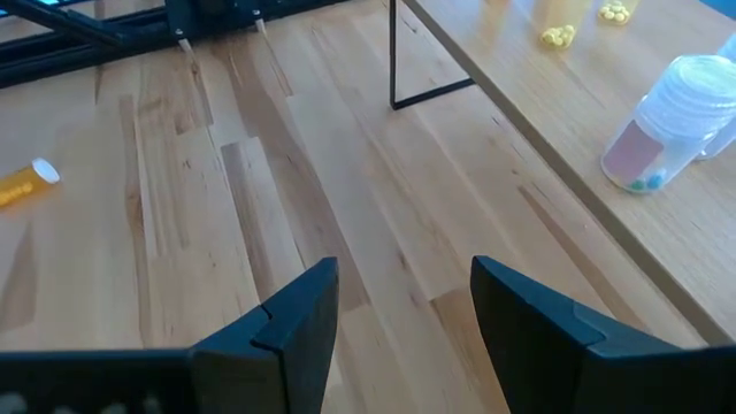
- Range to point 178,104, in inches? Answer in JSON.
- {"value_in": 17.8}
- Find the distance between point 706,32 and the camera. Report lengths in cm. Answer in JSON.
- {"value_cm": 26.4}
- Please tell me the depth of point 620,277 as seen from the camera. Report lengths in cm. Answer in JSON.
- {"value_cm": 32.0}
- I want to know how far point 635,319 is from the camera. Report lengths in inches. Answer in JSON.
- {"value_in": 11.9}
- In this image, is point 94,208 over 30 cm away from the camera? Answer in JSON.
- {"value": true}
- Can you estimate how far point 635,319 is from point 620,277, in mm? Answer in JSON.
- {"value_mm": 36}
